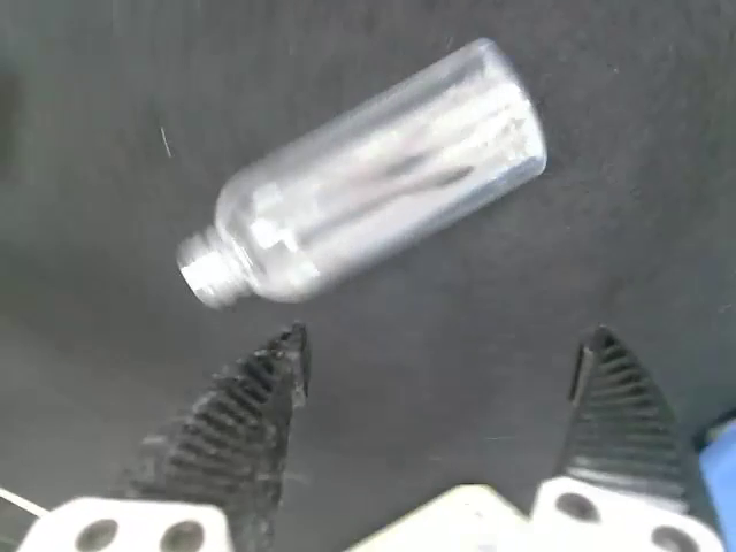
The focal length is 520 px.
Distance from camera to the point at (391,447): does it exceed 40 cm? no
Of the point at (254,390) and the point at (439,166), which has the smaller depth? the point at (254,390)
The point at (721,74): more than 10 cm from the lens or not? yes
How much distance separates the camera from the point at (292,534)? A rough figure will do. about 25 cm
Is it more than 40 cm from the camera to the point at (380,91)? no
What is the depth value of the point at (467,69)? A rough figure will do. about 17 cm
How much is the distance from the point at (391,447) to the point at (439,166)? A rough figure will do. about 13 cm
